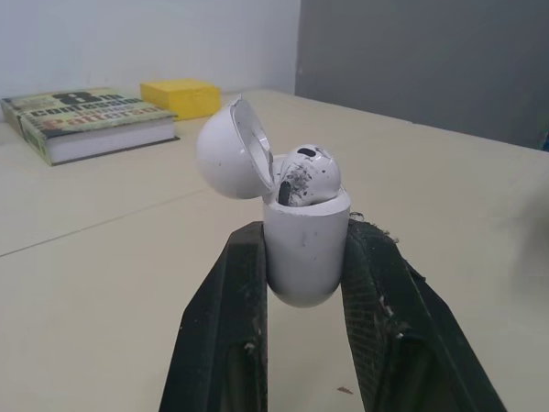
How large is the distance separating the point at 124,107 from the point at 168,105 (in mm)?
73

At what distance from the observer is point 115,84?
2.004 feet

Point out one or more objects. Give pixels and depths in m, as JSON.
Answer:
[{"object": "open earbud case", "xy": [301, 268], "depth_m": 0.079}]

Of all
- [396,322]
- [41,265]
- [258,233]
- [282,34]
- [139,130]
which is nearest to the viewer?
[396,322]

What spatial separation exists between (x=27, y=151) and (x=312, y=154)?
17.98 inches

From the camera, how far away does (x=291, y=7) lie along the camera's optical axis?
0.823m

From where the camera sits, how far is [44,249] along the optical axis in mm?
252

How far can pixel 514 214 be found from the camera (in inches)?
13.07

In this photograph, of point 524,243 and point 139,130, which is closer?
point 524,243

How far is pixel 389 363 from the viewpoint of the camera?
6.1 centimetres

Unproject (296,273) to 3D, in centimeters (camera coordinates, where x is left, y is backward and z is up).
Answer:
(-0.5, -8.0, -1.5)

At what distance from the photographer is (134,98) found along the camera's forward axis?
1.762ft

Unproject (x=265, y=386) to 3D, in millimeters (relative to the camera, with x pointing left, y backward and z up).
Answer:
(2, -65, -33)

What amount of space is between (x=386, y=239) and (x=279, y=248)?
0.024m

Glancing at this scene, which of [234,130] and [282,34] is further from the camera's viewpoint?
[282,34]

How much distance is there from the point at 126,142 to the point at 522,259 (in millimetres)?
420

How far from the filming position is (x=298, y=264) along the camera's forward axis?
7.9 cm

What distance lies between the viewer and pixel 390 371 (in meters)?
0.062
